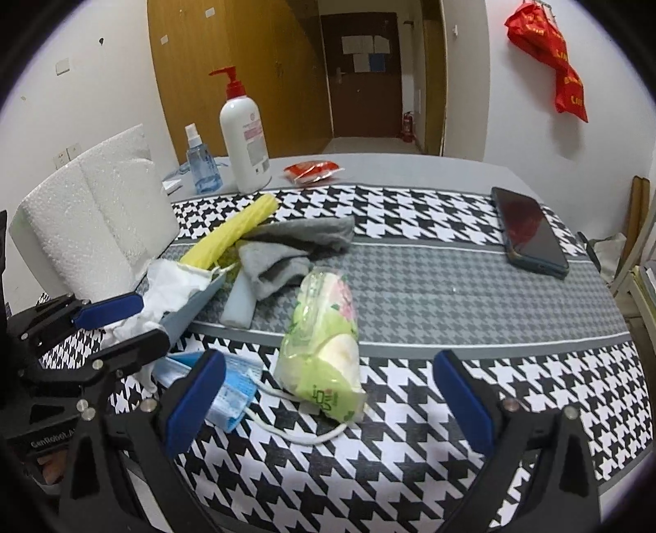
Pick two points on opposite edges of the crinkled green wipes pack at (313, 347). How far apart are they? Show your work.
True size ≈ 4.1 cm
Edges: (279, 351), (357, 342)
Apparent size = √((357 - 279)² + (351 - 342)²) = 79 px
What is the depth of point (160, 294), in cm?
16.4
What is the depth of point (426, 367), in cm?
13.8
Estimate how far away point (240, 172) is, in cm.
32.0
